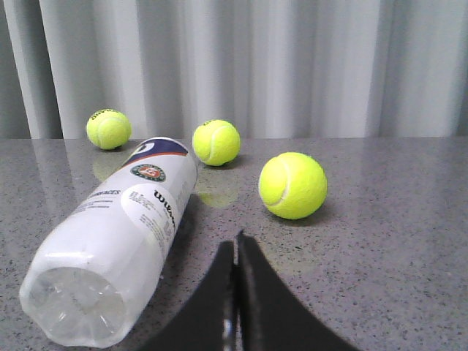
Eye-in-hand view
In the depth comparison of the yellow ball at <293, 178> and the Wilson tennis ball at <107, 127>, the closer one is the yellow ball.
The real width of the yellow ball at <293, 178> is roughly 2.5 inches.
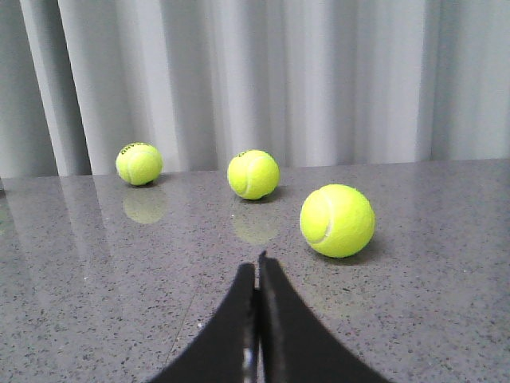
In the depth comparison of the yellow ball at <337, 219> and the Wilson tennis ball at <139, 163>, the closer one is the yellow ball.
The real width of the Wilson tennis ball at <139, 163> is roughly 2.6 inches.
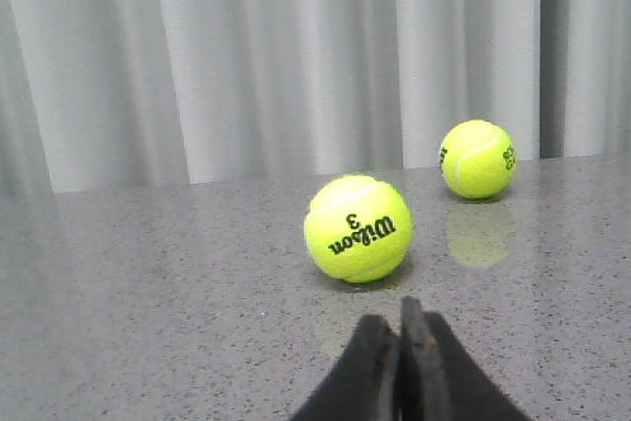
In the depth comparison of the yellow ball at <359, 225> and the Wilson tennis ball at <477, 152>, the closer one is the yellow ball.
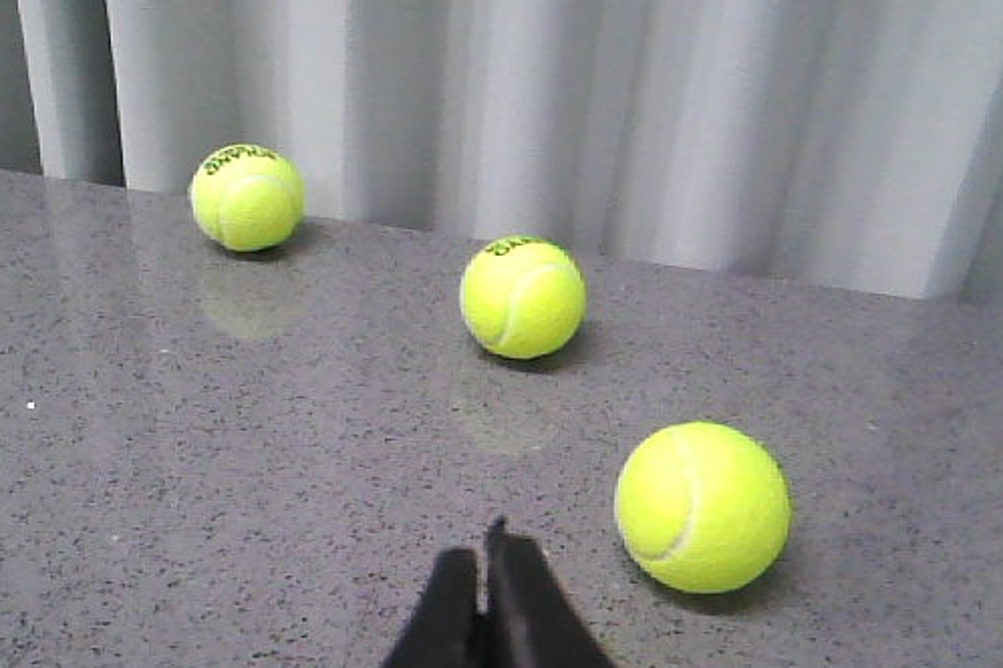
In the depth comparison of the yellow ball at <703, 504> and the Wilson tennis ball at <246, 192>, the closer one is the yellow ball.
